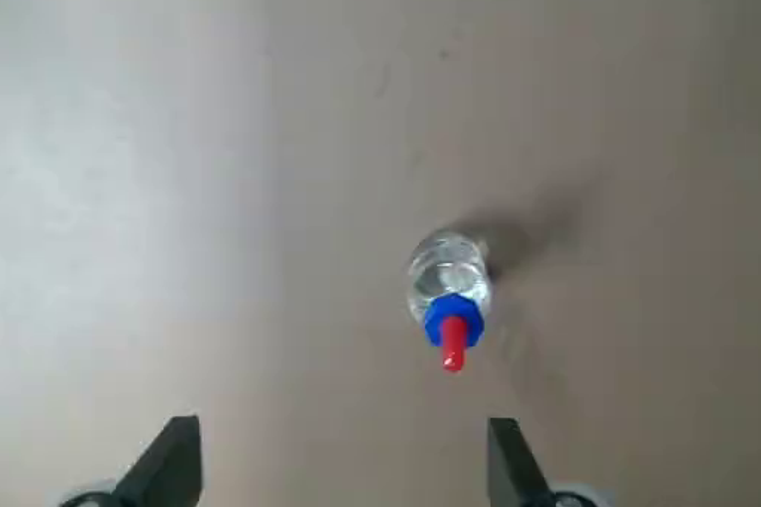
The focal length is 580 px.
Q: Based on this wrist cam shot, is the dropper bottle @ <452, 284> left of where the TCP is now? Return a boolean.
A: false
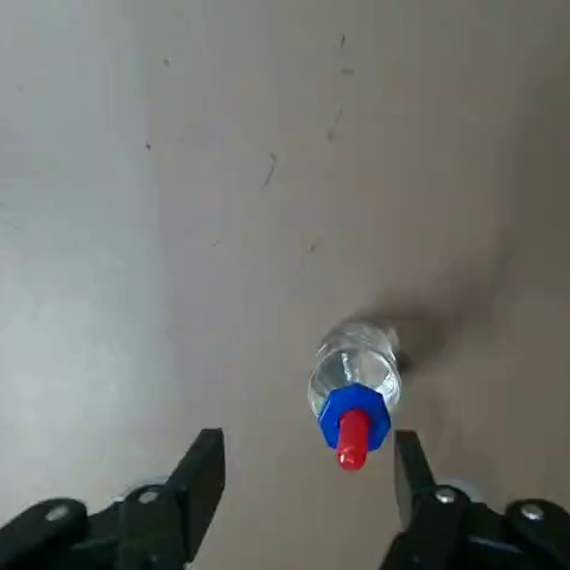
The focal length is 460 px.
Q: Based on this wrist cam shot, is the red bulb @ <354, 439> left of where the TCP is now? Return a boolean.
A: false
